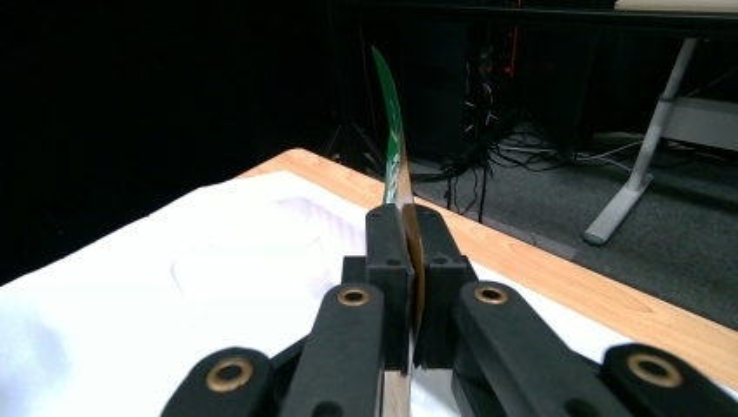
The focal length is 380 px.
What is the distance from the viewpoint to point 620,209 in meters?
1.395

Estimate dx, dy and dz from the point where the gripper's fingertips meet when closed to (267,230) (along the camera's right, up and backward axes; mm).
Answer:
(-96, -13, -216)

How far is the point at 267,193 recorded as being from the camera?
52.3 centimetres

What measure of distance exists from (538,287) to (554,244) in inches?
43.27

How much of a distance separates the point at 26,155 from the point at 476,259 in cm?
105.8

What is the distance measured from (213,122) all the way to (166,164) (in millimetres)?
192

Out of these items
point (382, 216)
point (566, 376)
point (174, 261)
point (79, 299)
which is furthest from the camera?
point (79, 299)

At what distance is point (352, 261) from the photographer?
0.091 metres

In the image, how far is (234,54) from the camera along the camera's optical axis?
1.174 metres

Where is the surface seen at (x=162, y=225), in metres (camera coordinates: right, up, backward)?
(-0.264, -0.022, -0.484)

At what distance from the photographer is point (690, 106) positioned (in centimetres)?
124.9

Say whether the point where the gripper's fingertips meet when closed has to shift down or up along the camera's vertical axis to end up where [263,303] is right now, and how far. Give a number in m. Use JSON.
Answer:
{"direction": "down", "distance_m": 0.079}

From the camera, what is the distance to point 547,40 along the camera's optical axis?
5.388ft

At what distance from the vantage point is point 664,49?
156.8 centimetres

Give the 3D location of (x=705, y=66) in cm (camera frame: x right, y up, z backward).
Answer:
(134.8, 56.6, -150.3)

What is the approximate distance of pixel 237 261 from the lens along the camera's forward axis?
32.0 centimetres

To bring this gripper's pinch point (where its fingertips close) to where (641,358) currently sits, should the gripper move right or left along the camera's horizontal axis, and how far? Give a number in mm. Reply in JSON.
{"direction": "right", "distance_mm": 31}

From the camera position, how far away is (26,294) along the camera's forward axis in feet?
1.321

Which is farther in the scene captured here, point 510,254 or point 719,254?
point 719,254

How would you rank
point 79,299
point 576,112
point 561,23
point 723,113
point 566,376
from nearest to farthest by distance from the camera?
point 566,376 → point 79,299 → point 561,23 → point 723,113 → point 576,112

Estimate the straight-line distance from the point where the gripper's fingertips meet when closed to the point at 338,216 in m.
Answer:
0.207

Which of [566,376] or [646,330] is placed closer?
[566,376]

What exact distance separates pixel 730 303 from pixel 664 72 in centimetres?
103.4

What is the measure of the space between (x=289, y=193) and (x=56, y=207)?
0.821 metres

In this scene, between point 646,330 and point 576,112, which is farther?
point 576,112

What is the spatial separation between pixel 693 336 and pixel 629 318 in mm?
45

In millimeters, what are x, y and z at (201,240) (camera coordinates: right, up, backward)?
(-200, -39, -452)
